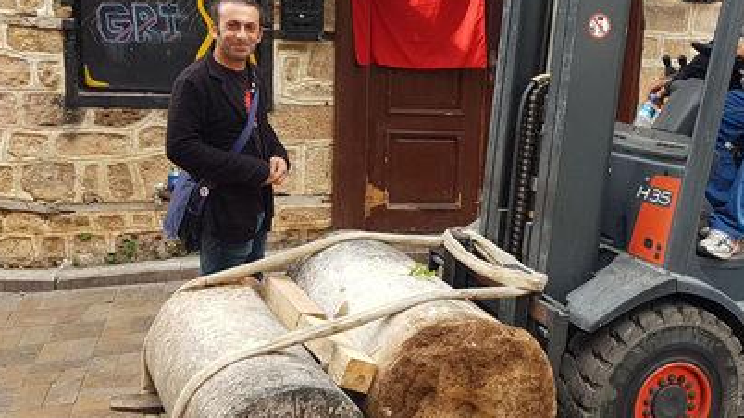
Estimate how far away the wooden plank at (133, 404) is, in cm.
342.8
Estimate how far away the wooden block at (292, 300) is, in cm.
342.9
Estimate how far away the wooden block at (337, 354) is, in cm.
287.5
